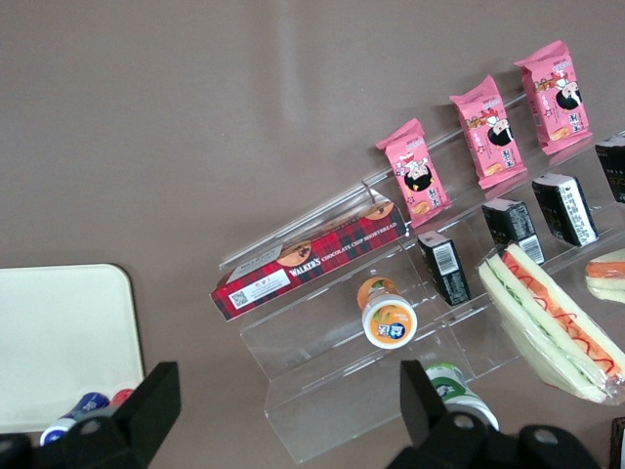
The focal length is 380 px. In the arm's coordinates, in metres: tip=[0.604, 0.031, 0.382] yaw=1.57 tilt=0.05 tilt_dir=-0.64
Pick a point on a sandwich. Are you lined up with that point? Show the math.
Sandwich: at (571, 354)
Where the gripper would land: (316, 239)
Error right in the picture ≈ 0.221 m
Error up in the picture ≈ -0.082 m
Picture right, in the arm's axes = (cos(yaw), sin(yaw)) = (cos(1.57), sin(1.57)) = (0.001, 1.000)
Picture up, in the arm's axes = (-sin(yaw), cos(yaw)) = (-1.000, 0.001)
Move = error right · picture right + error up · picture up = 0.221 · (0.001, 1.000) + (-0.082) · (-1.000, 0.001) = (0.082, 0.221) m
New position = tip + move = (0.604, 0.031) + (0.082, 0.221) = (0.686, 0.252) m
Distance to move = √(0.082² + 0.221²) = 0.236 m
Lined up (within 0.02 m)? 0.236 ≥ 0.02, so no
